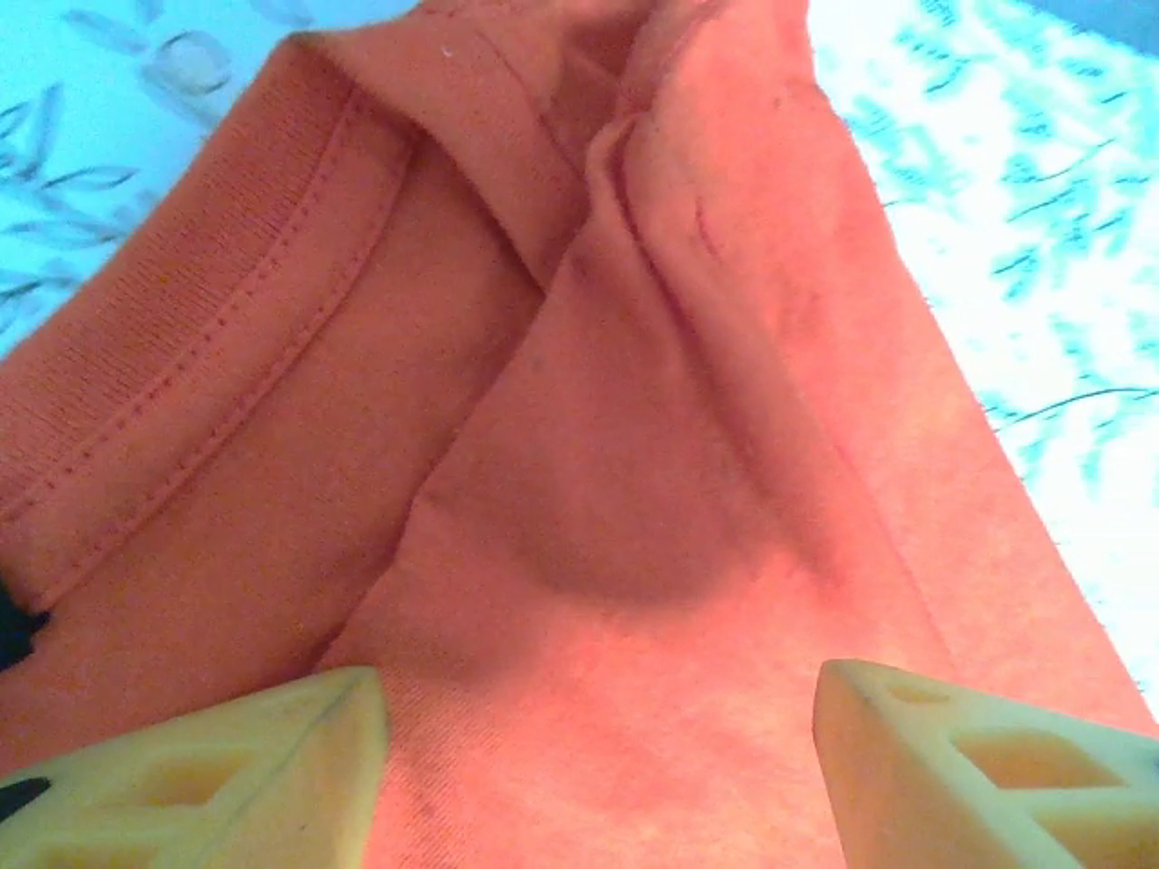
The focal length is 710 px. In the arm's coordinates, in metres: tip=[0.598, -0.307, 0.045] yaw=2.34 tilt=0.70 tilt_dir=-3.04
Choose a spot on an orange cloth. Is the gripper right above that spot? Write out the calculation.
Orange cloth: pixel (517, 379)
Where the gripper would land: (569, 678)
Offset right in the image ≈ -0.008 m
Offset up in the image ≈ 0.044 m
Image right, in the arm's axes = (cos(yaw), sin(yaw)) = (cos(2.34), sin(2.34)) = (-0.696, 0.718)
Image up, in the arm's axes = (-sin(yaw), cos(yaw)) = (-0.718, -0.696)
Move = offset right × image right + offset up × image up = -0.008 × (-0.696, 0.718) + 0.044 × (-0.718, -0.696) = (-0.026, -0.036) m
Goal = tip + move = (0.598, -0.307) + (-0.026, -0.036) = (0.572, -0.343) m
Length of the move = √((-0.026)² + (-0.036)²) = 0.044 m
Lined up (within 0.02 m)? 0.044 ≥ 0.02, so no
